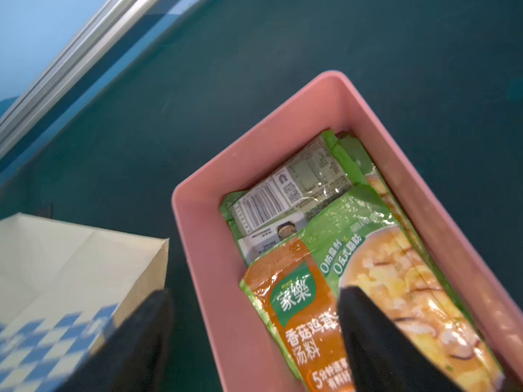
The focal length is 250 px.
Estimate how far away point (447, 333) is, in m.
0.150
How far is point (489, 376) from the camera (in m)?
0.140
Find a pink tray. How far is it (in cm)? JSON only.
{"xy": [328, 104], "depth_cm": 18.9}
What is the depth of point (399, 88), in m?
0.218
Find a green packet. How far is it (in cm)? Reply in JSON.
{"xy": [268, 212], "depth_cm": 21.8}
